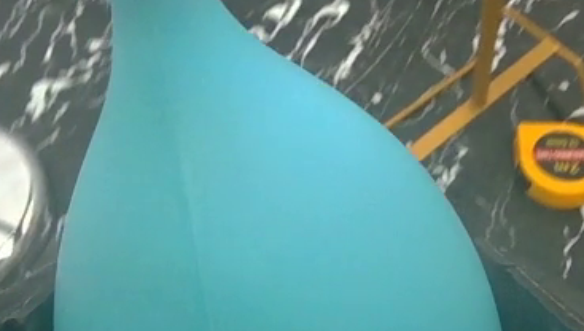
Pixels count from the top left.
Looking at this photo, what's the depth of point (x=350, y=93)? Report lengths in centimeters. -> 51.5 cm
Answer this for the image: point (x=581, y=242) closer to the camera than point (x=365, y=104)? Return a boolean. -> true
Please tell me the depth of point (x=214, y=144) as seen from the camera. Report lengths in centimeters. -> 8.0 cm
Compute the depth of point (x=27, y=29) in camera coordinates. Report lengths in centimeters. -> 59.0 cm
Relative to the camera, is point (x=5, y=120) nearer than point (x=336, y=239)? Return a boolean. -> false
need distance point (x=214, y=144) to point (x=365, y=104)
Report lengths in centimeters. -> 43.3 cm
